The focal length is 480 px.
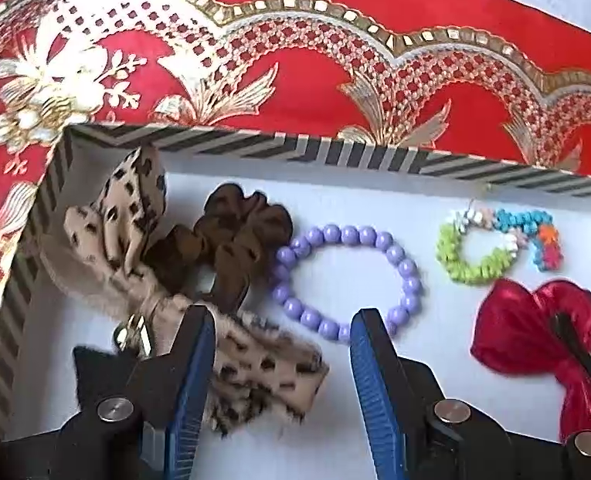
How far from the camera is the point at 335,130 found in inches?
10.55

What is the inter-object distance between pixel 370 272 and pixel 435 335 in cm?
4.5

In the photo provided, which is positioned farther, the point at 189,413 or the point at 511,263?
the point at 511,263

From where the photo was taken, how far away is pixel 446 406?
8.1cm

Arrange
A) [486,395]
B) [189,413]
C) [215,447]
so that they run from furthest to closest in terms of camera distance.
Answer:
[486,395] > [215,447] > [189,413]

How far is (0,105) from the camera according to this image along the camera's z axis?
0.250 meters

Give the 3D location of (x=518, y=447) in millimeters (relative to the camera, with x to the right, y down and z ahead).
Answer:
(41, 39, 75)

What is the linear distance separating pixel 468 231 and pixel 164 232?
0.161m

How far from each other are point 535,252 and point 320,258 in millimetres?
127

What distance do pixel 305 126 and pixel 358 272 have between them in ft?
0.298

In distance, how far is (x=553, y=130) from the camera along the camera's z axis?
0.281 metres

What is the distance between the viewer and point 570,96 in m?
0.282

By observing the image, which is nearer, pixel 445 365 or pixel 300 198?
pixel 445 365

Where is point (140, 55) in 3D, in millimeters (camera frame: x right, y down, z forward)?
(-93, -111, 263)

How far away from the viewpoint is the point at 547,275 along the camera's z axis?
0.246 m

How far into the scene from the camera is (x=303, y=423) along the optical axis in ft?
0.644

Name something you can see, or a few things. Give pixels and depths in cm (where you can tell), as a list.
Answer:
- leopard-print bow [124,238]: 19.3 cm
- brown scrunchie [240,231]: 21.5 cm
- purple bead bracelet [348,277]
- red bow [534,331]: 21.3 cm
- multicoloured bracelet [499,242]

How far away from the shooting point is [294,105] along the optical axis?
26.4 centimetres
